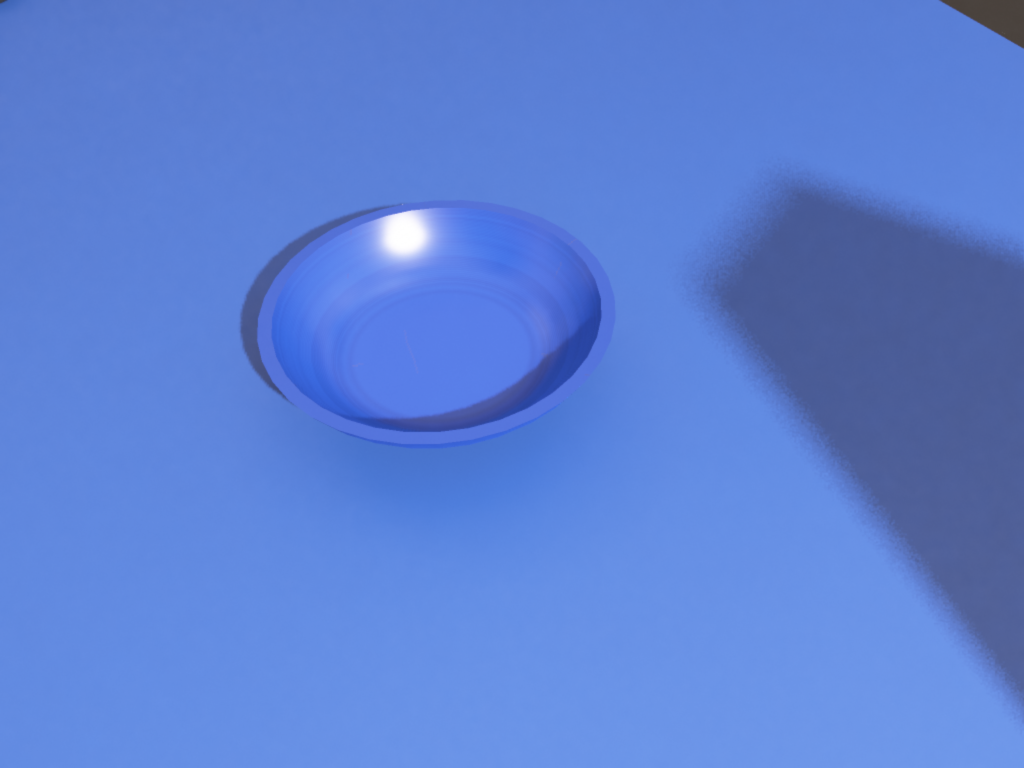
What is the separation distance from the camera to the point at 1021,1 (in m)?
1.924

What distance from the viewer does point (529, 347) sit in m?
0.233

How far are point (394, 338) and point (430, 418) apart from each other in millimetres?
27

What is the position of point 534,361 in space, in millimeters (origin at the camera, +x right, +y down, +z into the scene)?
(5, -5, 230)

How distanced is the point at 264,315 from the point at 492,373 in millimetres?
51

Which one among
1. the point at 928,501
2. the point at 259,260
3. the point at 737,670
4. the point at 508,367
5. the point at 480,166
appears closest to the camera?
the point at 737,670

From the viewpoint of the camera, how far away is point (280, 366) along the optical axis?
0.212 meters

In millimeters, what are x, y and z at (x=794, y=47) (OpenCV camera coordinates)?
(90, -107, 328)

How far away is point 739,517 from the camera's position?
20.4 centimetres

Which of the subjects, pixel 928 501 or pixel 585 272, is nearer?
pixel 928 501

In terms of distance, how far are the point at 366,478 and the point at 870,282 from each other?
0.427 feet

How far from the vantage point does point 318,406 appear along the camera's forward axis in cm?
20.4

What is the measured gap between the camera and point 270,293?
0.748ft

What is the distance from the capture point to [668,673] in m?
0.182

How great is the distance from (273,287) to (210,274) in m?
0.039

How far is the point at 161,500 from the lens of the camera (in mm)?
212

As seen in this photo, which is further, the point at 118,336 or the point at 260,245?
the point at 260,245
